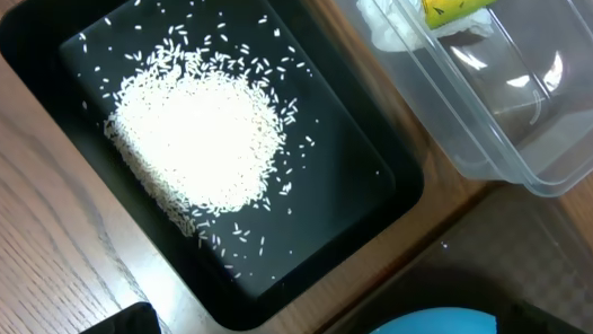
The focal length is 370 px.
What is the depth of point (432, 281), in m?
0.32
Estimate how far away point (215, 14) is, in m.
0.29
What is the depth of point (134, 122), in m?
0.28
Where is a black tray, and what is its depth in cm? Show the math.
Pixel: (335, 230)
Edge pixels: (110, 189), (316, 24)
Size in the image = sqrt((316 - 110)^2 + (189 - 24)^2) = 264 px
Real size: about 20.6 cm
Distance from the camera = focal length * real size / size in the image = 370 * 20.6 / 264 = 28.9 cm
